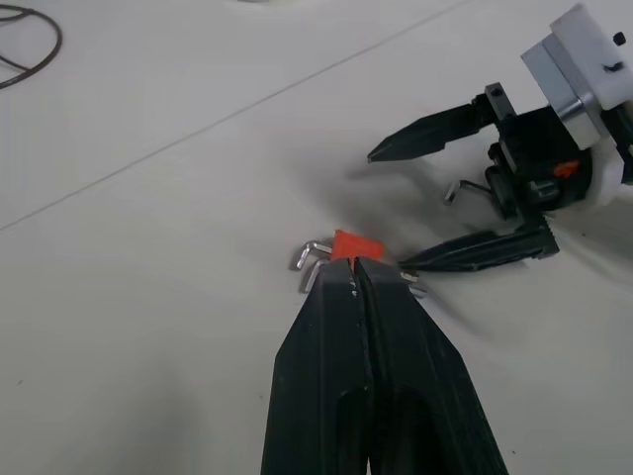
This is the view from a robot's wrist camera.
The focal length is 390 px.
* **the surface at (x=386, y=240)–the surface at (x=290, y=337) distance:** 17.1 centimeters.
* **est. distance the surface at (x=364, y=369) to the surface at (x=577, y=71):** 16.6 centimeters.
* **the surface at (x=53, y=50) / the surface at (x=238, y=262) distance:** 28.7 centimeters.
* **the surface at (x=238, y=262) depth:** 21.8 centimeters.
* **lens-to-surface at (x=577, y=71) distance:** 15.9 centimeters.
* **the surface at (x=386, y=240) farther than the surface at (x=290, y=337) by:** 16.4 centimeters.
